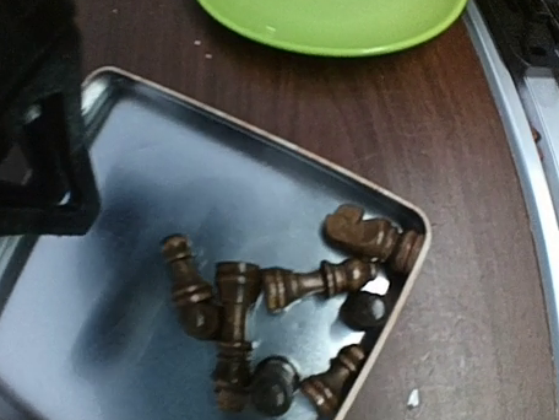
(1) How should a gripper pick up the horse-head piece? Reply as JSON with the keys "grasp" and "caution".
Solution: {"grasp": "close gently around the middle of the piece from above", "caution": "avoid hitting the tray's rim and the pieces beside it"}
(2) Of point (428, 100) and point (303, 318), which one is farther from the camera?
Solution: I think point (428, 100).
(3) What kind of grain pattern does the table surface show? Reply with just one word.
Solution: Wood
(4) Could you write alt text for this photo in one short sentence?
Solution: Dark brown chess pieces lie jumbled in the corner of a shiny metal tray, with a green dish nearby.
